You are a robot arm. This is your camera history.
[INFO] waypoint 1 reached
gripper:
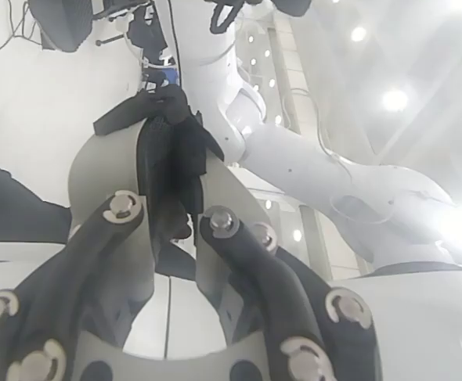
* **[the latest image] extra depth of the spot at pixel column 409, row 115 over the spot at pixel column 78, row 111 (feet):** 8.0
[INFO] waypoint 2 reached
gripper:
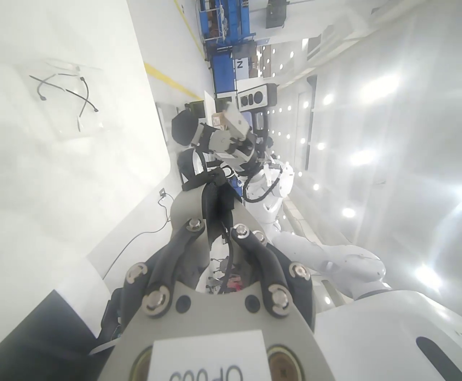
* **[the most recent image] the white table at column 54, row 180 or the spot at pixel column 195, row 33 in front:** white table at column 54, row 180
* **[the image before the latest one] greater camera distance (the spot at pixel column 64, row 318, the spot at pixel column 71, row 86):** spot at pixel column 71, row 86
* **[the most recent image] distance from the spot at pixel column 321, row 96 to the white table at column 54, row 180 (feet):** 21.7
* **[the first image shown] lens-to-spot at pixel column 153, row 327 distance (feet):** 1.0
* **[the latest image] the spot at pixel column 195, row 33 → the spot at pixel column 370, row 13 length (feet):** 12.3
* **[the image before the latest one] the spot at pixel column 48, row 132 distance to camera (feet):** 7.1
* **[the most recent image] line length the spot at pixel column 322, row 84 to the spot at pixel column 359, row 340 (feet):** 21.5
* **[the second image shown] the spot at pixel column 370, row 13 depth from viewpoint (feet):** 11.0
